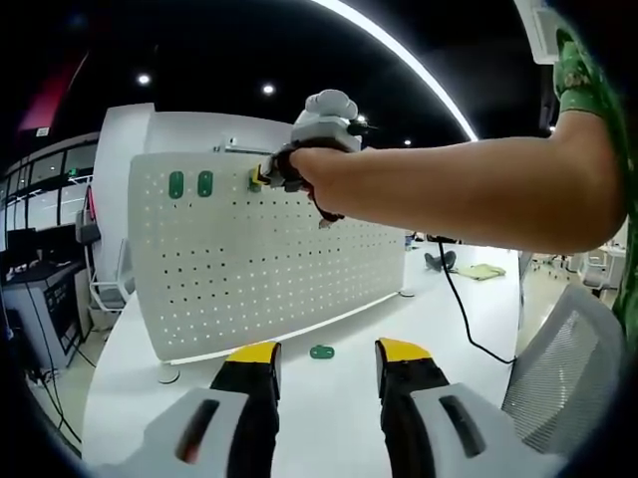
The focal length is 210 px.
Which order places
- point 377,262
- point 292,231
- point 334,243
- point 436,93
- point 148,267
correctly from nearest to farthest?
point 148,267
point 292,231
point 334,243
point 377,262
point 436,93

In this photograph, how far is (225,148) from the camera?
186.3 centimetres

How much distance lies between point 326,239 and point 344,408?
0.336 metres

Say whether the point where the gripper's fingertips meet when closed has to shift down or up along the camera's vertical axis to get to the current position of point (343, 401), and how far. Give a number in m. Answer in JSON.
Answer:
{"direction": "down", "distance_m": 0.174}

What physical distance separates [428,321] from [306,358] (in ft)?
1.028

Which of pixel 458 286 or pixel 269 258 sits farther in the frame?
pixel 458 286

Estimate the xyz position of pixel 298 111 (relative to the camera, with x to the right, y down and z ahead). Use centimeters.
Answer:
(-43.5, -221.0, 298.9)

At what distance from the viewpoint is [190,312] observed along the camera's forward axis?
0.296 metres

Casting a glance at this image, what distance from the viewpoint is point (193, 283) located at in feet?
0.982

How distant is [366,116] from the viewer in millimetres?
3328

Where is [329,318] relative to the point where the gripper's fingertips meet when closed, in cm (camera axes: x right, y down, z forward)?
(1.4, 13.0, 36.5)

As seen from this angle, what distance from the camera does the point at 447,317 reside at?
18.17 inches

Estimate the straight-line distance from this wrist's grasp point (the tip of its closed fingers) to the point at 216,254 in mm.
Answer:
269

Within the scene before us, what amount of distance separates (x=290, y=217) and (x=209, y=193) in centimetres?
16.2

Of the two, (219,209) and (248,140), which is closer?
(219,209)

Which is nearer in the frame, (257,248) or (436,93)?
(257,248)

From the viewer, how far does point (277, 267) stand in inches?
15.59

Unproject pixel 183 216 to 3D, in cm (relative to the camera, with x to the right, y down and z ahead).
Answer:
(-22.5, -4.4, 28.1)

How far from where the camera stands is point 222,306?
333mm

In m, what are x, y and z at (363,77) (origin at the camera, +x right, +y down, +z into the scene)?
(0.541, -2.334, 2.231)

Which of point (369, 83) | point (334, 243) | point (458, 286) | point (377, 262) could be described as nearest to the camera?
point (334, 243)

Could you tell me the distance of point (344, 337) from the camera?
1.389ft

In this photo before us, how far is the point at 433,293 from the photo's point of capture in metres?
0.637

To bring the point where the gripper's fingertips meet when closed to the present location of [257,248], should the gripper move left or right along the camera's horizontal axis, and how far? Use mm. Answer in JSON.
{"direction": "left", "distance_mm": 119}

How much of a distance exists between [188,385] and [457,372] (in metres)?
0.444

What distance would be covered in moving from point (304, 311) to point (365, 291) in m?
0.196

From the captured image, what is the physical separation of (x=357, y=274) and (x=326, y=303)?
0.114 m
